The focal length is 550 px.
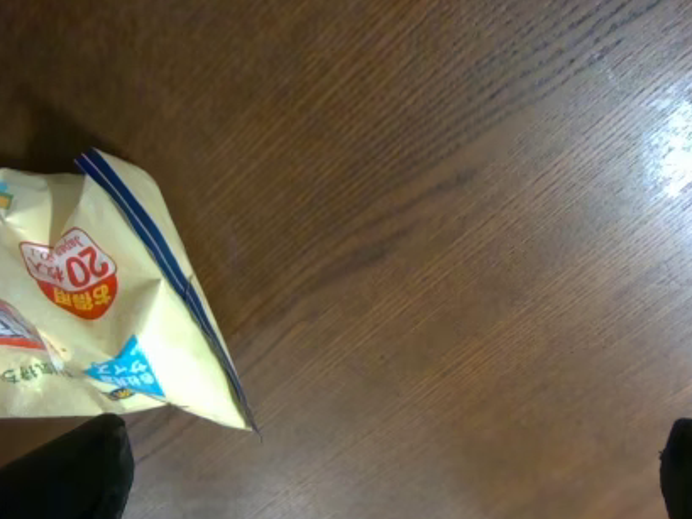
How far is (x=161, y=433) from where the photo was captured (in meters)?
0.292

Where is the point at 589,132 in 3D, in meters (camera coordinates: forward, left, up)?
(0.222, -0.103, 0.053)

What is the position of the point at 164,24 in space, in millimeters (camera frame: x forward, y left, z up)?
(202, 65, 85)

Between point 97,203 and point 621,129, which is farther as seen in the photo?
point 621,129

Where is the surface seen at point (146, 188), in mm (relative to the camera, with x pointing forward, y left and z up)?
(211, 74, 27)

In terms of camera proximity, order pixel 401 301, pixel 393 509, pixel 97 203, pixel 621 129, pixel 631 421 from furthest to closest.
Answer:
pixel 393 509
pixel 631 421
pixel 401 301
pixel 621 129
pixel 97 203

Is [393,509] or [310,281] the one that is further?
[393,509]

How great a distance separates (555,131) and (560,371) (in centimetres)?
12.9

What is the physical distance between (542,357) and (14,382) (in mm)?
246

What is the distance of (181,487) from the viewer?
1.021 feet

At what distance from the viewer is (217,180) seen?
23.0 centimetres

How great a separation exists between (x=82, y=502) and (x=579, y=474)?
1.004 feet

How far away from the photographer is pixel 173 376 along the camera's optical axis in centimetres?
21.6

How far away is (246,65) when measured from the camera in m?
0.209

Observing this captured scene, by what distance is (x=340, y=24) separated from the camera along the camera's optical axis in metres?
0.202

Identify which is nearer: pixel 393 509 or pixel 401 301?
pixel 401 301

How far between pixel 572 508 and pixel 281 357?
21.0cm

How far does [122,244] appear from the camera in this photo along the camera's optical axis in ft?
0.663

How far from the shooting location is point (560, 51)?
0.678ft

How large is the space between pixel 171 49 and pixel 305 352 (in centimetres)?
14.6

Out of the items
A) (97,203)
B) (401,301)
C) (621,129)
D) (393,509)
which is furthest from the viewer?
(393,509)

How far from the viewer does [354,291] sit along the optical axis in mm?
255

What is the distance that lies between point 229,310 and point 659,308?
21.1 cm
